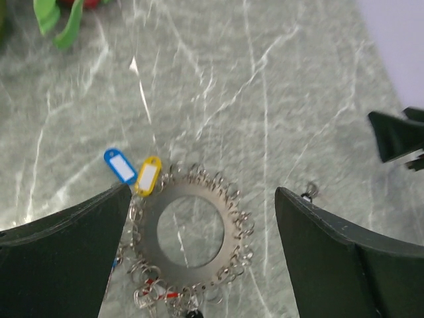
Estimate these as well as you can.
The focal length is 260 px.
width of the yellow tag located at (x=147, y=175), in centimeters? I'd estimate 2.4cm.
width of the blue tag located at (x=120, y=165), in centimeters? I'd estimate 2.0cm.
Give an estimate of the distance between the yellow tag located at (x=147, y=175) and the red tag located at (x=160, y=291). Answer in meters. Best guess: 0.130m.
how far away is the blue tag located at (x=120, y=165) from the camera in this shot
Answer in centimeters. That's 30.1cm.
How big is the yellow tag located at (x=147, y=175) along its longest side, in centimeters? About 5.1cm.
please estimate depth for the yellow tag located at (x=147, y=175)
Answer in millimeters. 306mm from the camera.
